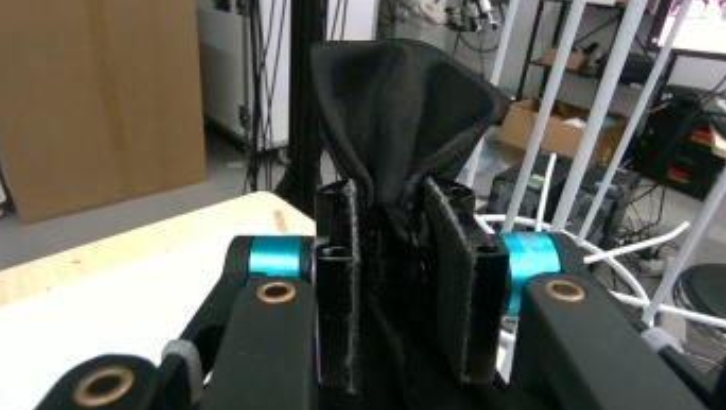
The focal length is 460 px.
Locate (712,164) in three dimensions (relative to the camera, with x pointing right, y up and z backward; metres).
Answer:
(1.676, 0.194, -2.273)

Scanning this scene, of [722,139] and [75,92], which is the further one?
[75,92]

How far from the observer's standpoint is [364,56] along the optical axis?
0.130 m

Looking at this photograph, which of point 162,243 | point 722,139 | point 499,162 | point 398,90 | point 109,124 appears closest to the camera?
point 398,90

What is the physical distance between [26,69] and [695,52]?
2.036 m

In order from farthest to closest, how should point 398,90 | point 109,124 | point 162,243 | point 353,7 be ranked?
1. point 353,7
2. point 109,124
3. point 162,243
4. point 398,90

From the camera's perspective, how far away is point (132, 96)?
1680mm

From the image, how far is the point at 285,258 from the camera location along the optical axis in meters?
0.088

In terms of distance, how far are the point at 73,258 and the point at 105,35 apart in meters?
1.310

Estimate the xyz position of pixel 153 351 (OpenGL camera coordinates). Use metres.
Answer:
(-0.190, -0.133, -0.411)

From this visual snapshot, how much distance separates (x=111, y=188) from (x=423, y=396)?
195.7 centimetres

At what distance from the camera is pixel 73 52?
150.2cm

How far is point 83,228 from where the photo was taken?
5.364 ft

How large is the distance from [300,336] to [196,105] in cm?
196.6

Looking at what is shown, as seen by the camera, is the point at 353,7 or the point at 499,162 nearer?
the point at 353,7

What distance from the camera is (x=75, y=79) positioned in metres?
1.539

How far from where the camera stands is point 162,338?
1.394 feet

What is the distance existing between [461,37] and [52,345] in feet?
10.131

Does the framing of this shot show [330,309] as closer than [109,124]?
Yes

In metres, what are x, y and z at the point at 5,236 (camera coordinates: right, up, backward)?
(-1.247, -0.111, -1.547)

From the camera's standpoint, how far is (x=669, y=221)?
214.1 centimetres

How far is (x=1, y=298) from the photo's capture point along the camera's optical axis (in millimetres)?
467

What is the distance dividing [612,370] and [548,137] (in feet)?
8.297
